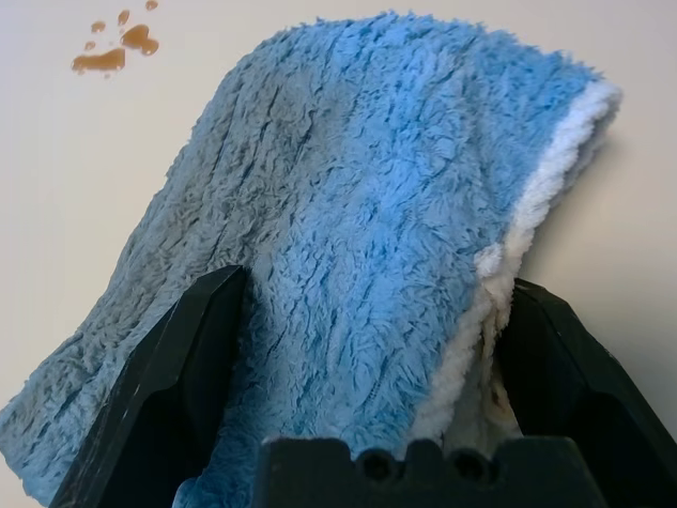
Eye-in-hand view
> From this vantage point, how far off is pixel [321, 167]?
1. 117 millimetres 2. 171 millimetres 3. 251 millimetres
1
> does pixel [418, 418] sit further than 60 millimetres away from the lens
1. Yes 2. No
1
> What's the camera depth reading for pixel [543, 320]?
1. 65 millimetres 2. 92 millimetres
2
> the depth at pixel [239, 378]?
1. 55 millimetres 2. 106 millimetres
2
> I want to know how far pixel [214, 331] is from the camera.
1. 362 millimetres 2. 147 millimetres 3. 230 millimetres 4. 93 millimetres
4
> How far is pixel [543, 320] located from pixel [662, 206]?
1. 315 millimetres 2. 51 millimetres 3. 172 millimetres 4. 94 millimetres
2
> What depth would a depth sensor at the camera report for pixel [413, 287]?
1. 61 millimetres 2. 95 millimetres
2
> From this vantage point, how far off is pixel [662, 206]?
1. 55 millimetres 2. 110 millimetres
2
